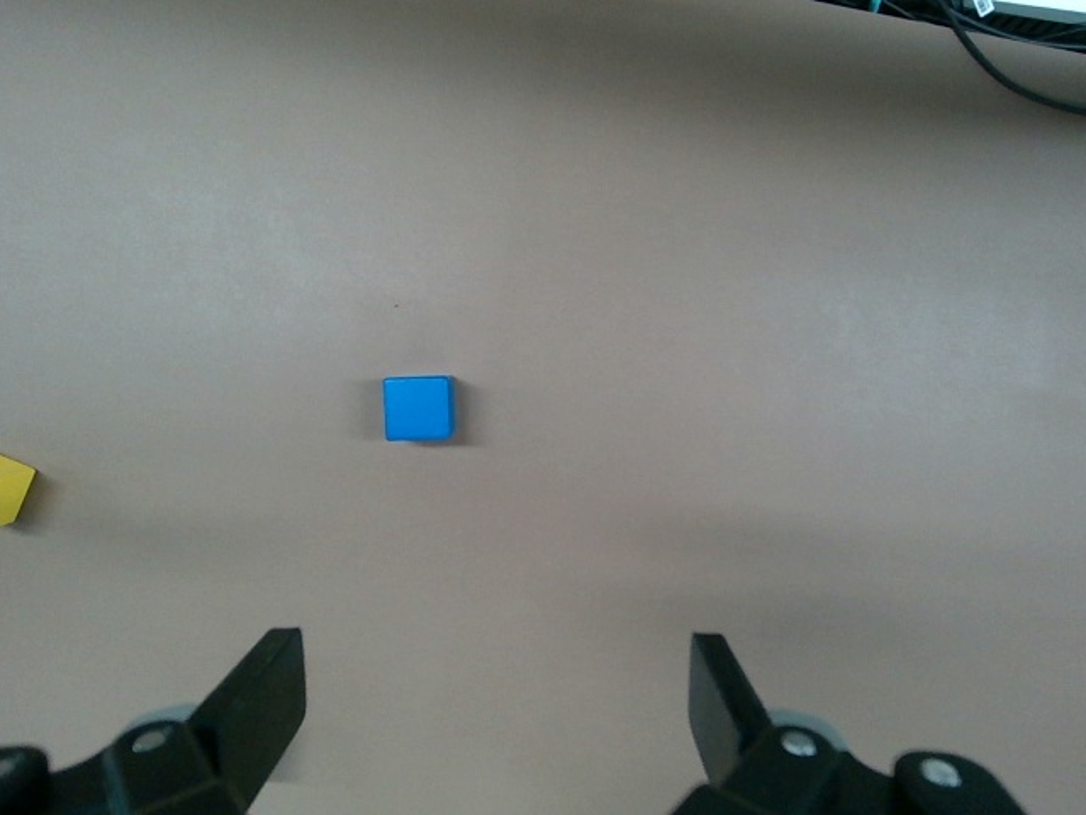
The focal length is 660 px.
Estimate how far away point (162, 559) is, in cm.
55.9
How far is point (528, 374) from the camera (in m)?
0.56
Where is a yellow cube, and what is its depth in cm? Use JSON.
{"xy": [14, 489], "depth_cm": 53.2}
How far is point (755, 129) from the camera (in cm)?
55.1
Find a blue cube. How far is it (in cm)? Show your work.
Location: (418, 410)
Edge pixels: (384, 409), (453, 409)
Apparent span = 453 - 384 = 69 px
Real span ≈ 5.4 cm
Depth = focal length * real span / apparent span = 660 * 5.4 / 69 = 51.7 cm
